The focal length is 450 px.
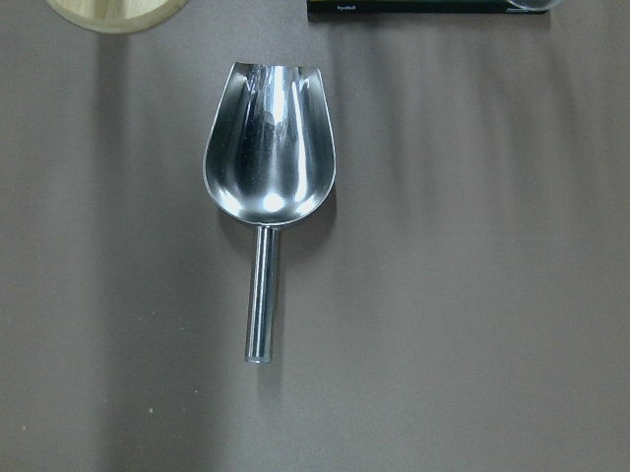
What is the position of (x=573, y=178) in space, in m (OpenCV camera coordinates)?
(0.215, -0.047, 0.379)

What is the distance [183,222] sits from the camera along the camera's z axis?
1.203ft

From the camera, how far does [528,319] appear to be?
367 mm

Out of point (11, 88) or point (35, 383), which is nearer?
point (35, 383)

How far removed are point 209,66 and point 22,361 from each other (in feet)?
0.913

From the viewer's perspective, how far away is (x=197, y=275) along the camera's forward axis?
0.363 meters

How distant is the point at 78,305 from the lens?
35.8cm

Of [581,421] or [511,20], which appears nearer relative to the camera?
[581,421]

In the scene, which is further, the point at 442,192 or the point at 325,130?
the point at 442,192

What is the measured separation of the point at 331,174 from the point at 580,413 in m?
0.274

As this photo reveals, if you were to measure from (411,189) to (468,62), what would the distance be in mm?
121

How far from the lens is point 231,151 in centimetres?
34.4

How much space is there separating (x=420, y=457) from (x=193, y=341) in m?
0.199

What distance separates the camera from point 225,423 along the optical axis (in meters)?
0.352

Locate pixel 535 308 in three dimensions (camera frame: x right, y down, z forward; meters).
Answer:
(0.177, 0.060, 0.368)

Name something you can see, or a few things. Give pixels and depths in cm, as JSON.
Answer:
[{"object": "scoop", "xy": [269, 177], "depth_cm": 34.4}]

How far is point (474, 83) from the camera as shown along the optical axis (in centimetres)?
38.5

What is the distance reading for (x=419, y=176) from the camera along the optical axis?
0.376 m
